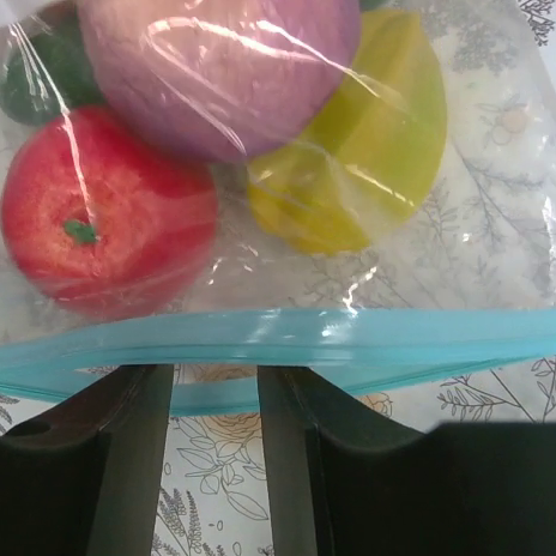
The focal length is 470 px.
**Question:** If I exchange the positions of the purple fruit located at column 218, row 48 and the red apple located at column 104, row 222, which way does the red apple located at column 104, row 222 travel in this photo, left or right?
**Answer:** right

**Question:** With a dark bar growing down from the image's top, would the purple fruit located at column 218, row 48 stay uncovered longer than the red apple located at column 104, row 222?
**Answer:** no

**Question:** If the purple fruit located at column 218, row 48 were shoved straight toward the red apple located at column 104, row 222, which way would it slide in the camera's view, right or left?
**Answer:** left

